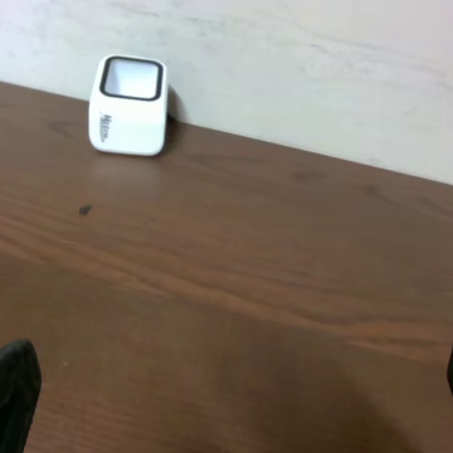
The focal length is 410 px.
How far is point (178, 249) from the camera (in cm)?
36.2
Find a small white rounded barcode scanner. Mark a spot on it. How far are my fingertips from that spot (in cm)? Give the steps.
Where the fingertips would meet: at (235, 374), depth ≈ 9.5 cm
Small white rounded barcode scanner: at (130, 87), depth ≈ 49.3 cm
Forward = object depth - fingertip depth = 49.3 - 9.5 = 39.8 cm
Right of the fingertips ≈ -12.9 cm
Down from the fingertips ≈ -20.1 cm
Distance = √(forward² + right² + down²) = √(39.8² + (-12.9)² + (-20.1)²) = 46.4 cm
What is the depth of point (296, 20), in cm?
50.1
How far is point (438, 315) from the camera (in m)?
0.345
